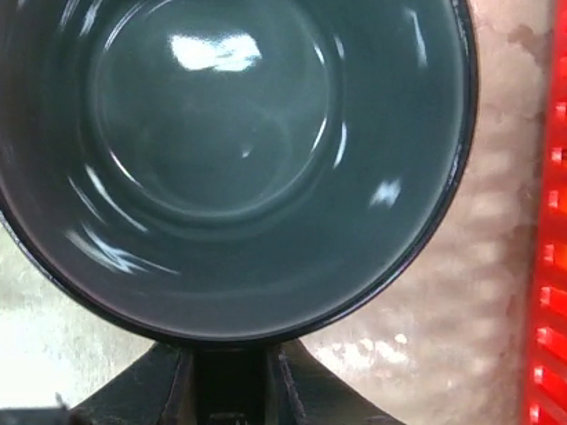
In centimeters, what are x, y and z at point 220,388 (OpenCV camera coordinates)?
(-1.3, 3.7, 11.2)

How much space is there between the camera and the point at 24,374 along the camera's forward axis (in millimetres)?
179

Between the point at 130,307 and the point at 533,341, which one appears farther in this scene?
the point at 533,341

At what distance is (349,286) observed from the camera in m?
0.098

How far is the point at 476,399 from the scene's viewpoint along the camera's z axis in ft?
0.697

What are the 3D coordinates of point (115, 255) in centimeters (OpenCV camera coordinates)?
(-3.3, 0.8, 10.2)

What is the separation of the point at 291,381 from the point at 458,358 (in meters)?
0.138

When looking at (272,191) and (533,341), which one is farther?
(533,341)

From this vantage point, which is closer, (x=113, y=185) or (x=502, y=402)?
(x=113, y=185)

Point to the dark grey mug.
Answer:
[220, 109]

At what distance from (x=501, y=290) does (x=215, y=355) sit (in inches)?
5.48

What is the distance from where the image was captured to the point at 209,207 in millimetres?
115

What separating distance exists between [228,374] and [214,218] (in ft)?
0.108

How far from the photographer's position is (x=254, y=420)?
11.5 cm

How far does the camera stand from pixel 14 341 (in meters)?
0.177

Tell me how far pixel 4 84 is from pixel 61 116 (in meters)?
0.014

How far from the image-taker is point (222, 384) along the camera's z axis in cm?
11.2

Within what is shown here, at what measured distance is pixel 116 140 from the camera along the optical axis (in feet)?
0.364
